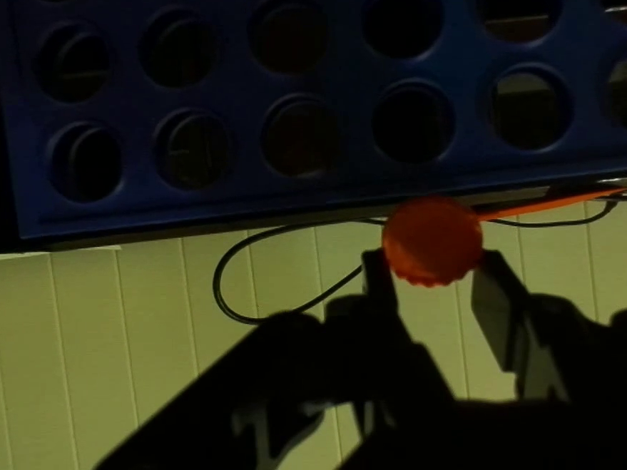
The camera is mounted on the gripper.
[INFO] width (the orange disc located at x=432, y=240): 30 mm
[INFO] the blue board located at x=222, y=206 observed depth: 163 mm
